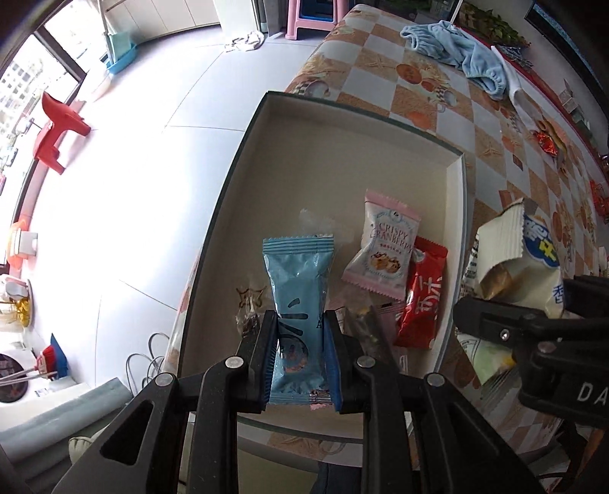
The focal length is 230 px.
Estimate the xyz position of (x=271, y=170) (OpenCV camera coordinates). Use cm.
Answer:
(-2.4, -8.3, 20.5)

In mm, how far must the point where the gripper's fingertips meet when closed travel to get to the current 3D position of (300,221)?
97

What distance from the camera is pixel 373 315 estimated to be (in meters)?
0.174

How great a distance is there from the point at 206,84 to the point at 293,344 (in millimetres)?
1345

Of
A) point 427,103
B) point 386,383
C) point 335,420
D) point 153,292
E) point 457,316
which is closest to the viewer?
point 386,383

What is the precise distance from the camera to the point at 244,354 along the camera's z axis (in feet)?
0.295

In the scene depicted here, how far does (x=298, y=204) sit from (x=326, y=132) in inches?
3.35

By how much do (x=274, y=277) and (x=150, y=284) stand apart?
91.9 centimetres

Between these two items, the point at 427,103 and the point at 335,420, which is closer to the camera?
the point at 335,420

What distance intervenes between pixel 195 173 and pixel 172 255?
346mm

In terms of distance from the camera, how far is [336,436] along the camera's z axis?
15.5cm

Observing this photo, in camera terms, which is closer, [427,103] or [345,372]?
[345,372]

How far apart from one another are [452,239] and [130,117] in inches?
62.33

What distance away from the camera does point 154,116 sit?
90.3 cm

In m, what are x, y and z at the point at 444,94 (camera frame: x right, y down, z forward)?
(0.209, -0.236, 0.221)

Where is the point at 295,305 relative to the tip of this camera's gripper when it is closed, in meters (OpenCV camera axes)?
(-0.001, -0.012, -0.017)

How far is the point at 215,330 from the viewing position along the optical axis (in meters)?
0.189

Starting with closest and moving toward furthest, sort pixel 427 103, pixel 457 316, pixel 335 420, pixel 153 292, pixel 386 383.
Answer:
pixel 386 383, pixel 457 316, pixel 335 420, pixel 427 103, pixel 153 292

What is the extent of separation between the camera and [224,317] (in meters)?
0.190

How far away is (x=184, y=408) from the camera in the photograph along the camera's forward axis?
64 millimetres

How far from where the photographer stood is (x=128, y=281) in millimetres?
817

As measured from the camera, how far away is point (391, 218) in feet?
0.596

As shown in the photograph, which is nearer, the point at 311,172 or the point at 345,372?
the point at 345,372

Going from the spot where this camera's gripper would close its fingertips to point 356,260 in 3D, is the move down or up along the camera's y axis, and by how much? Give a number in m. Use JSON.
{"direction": "up", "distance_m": 0.035}

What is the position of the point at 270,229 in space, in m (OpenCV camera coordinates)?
(-0.024, -0.026, 0.199)

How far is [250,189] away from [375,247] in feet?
0.394

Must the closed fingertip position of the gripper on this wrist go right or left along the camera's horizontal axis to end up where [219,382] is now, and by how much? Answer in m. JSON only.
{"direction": "left", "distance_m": 0.027}
